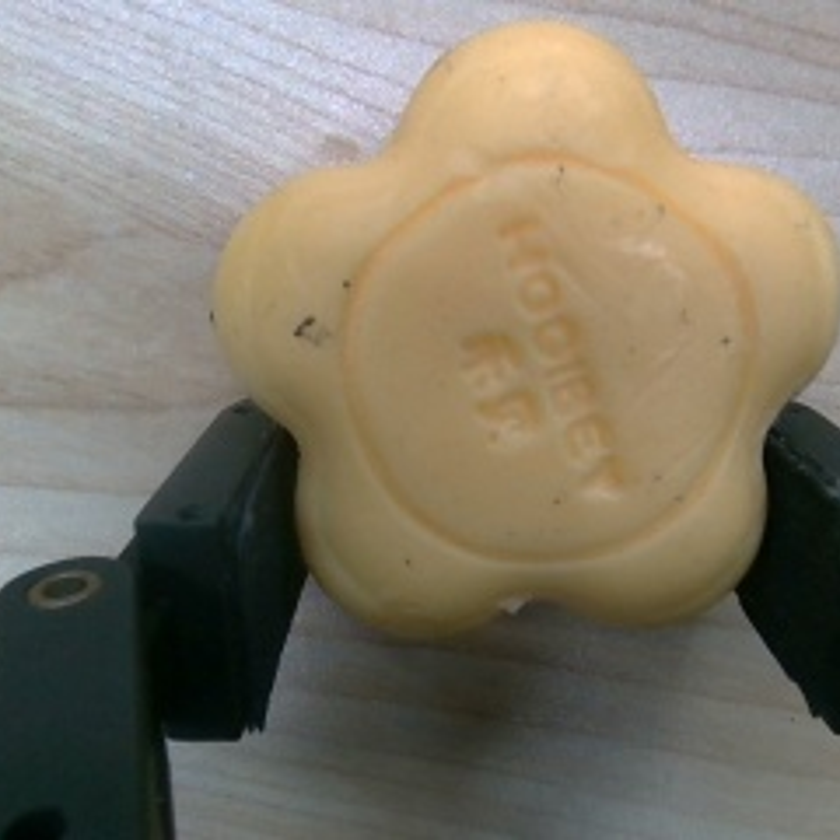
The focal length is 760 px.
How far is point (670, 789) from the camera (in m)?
0.12
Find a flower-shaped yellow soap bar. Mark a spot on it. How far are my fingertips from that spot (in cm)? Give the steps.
Where the fingertips would meet: pixel (528, 463), depth ≈ 11.2 cm
Flower-shaped yellow soap bar: pixel (526, 306), depth ≈ 6.2 cm
Ahead = object depth − fingertip depth = 6.2 − 11.2 = -5.0 cm
Right of the fingertips ≈ -0.4 cm
Down from the fingertips ≈ -1.6 cm
Distance = √(ahead² + right² + down²) = √((-5.0)² + (-0.4)² + (-1.6)²) = 5.3 cm
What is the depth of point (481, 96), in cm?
6.2
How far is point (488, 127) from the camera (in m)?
0.06
